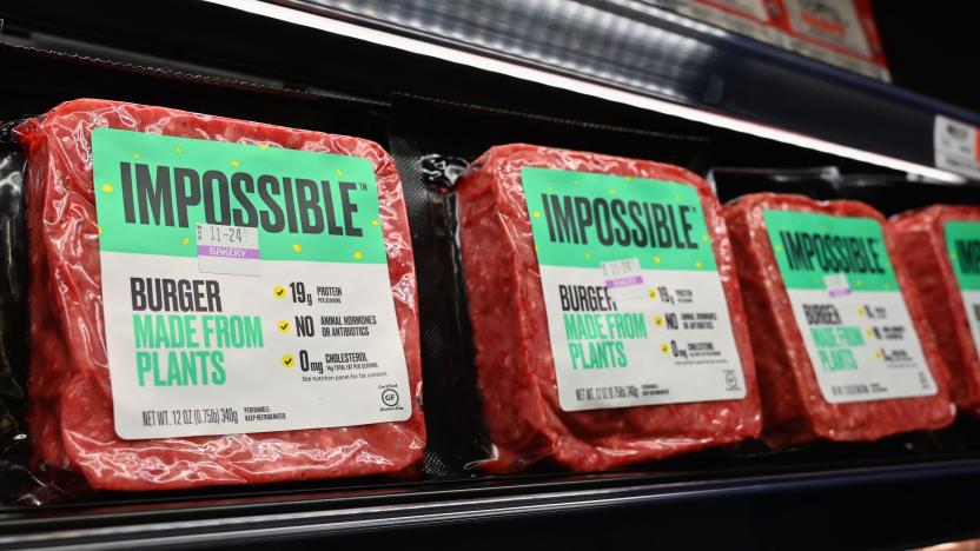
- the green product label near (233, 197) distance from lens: 439 millimeters
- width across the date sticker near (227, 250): 21 millimeters
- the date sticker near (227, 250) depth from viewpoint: 429 millimeters
